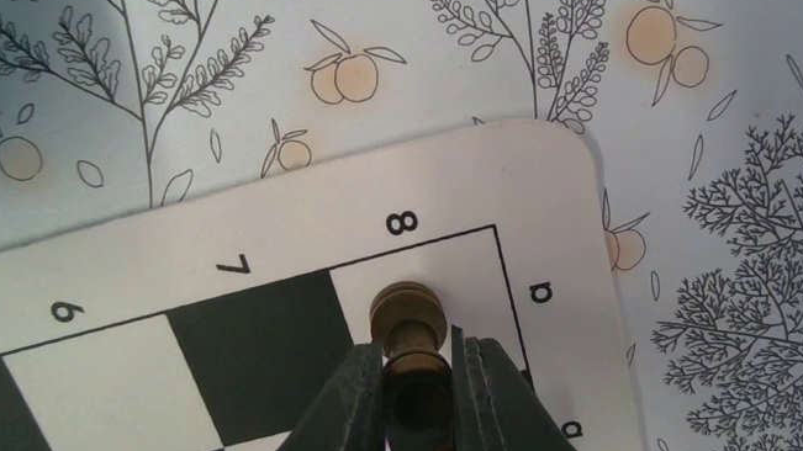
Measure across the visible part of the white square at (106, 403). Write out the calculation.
Real size ~ 3.7 cm
Endpoints: (38, 422), (193, 381)
Size in the image = sqrt((193 - 38)**2 + (422 - 381)**2) = 160 px
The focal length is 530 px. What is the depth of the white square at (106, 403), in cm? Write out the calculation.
Distance from the camera = focal length * real size / size in the image = 530 * 3.7 / 160 = 12.3 cm
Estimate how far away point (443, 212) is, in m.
0.112
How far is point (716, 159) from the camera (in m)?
0.115
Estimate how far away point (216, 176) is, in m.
0.109
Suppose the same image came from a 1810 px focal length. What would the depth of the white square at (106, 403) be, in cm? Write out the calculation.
Distance from the camera = focal length * real size / size in the image = 1810 * 3.7 / 160 = 41.9 cm
